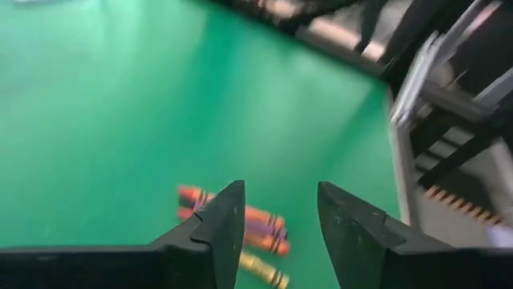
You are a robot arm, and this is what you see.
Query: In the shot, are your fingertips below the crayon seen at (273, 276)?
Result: no
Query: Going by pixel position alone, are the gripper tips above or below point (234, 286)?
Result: above
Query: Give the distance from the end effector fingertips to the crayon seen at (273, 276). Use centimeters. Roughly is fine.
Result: 11 cm
